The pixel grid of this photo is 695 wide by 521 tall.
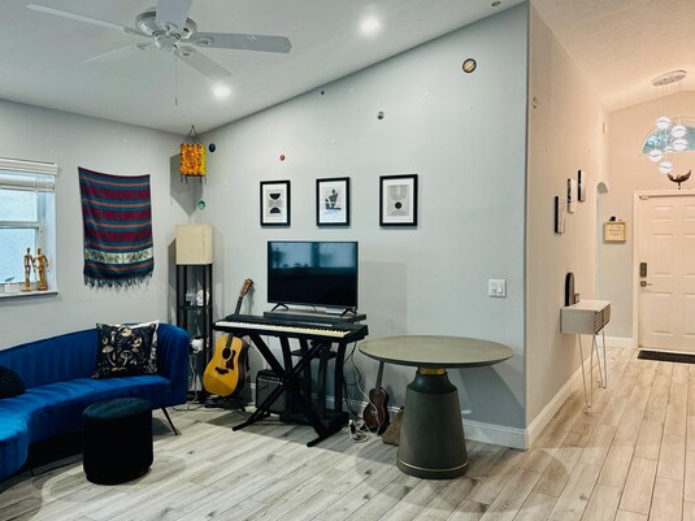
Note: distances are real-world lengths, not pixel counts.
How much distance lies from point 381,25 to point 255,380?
301 centimetres

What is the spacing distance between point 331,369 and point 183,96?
7.94 feet

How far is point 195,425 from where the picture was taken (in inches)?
165

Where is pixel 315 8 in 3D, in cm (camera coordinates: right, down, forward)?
(-18, -143, 312)

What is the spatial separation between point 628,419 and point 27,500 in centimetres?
410

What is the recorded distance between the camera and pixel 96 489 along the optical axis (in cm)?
310

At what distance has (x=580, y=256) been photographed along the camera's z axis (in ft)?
17.6

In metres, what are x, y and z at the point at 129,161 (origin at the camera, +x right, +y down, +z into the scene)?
(-1.87, -0.85, 4.73)

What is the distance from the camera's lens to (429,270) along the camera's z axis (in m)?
4.00

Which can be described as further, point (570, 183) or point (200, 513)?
point (570, 183)

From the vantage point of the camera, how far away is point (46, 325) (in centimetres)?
414

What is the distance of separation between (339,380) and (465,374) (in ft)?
3.00

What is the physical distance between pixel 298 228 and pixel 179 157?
1.45 m

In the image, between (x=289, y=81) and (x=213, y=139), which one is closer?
(x=289, y=81)

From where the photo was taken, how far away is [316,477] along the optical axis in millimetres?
3242

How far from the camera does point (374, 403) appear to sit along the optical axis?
4020 millimetres

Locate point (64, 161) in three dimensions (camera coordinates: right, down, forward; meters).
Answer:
(-2.17, -0.76, 4.24)

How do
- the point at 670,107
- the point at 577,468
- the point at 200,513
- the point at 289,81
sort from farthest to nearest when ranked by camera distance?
1. the point at 670,107
2. the point at 289,81
3. the point at 577,468
4. the point at 200,513

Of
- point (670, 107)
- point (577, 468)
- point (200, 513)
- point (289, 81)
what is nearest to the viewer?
point (200, 513)

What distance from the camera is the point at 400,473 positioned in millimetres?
3289

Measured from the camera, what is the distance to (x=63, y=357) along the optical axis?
4.01 m

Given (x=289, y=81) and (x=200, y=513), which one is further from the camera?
(x=289, y=81)

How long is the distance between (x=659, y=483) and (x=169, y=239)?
13.6ft
